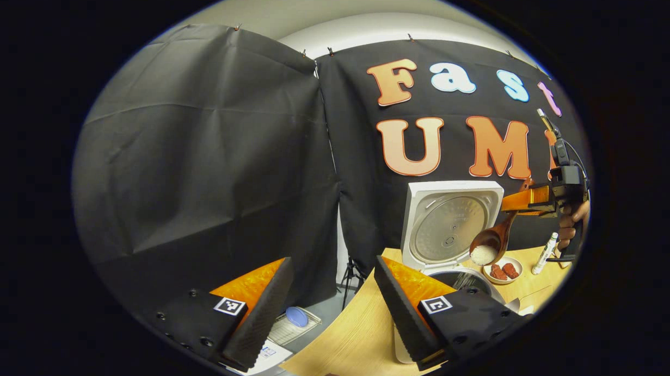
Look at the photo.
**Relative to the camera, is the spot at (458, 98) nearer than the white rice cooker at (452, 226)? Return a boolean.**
False

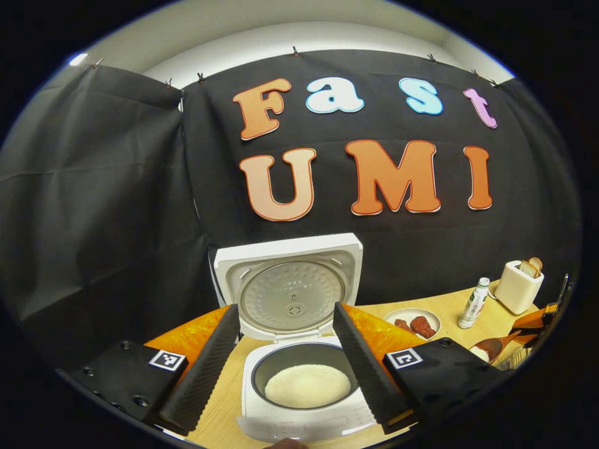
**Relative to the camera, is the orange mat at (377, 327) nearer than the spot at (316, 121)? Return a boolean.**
True

